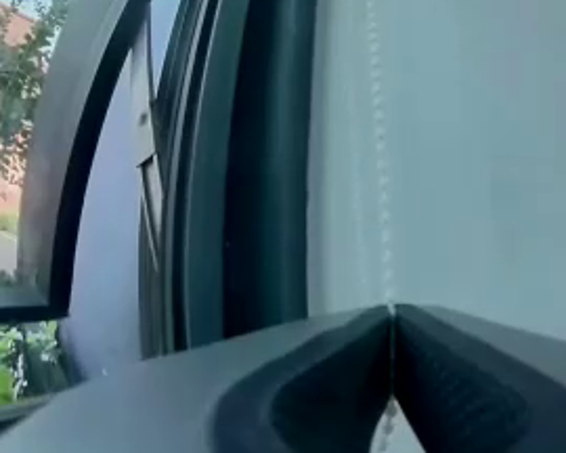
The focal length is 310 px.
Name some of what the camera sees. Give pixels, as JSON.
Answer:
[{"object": "chain", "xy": [374, 42]}]

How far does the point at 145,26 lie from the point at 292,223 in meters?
0.27

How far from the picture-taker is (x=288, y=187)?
23.3cm

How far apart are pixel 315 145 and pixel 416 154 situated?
84 millimetres

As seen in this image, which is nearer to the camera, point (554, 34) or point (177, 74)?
point (554, 34)

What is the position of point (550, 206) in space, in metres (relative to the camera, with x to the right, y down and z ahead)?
(0.160, -0.005, 0.148)

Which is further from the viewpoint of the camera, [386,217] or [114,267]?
[114,267]

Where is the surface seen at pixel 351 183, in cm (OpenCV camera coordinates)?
(5.0, -3.2, 23.2)

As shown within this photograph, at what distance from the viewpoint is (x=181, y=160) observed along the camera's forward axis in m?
0.21

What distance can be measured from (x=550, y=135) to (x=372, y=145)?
0.13m

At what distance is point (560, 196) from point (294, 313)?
0.650 ft

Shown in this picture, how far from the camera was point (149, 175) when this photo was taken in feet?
0.89

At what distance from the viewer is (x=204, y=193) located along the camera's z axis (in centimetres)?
21.6

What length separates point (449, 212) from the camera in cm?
18.8

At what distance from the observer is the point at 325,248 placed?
0.24 metres

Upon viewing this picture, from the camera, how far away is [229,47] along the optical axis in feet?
0.73

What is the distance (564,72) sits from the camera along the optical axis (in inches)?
5.26

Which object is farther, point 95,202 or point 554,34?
point 95,202
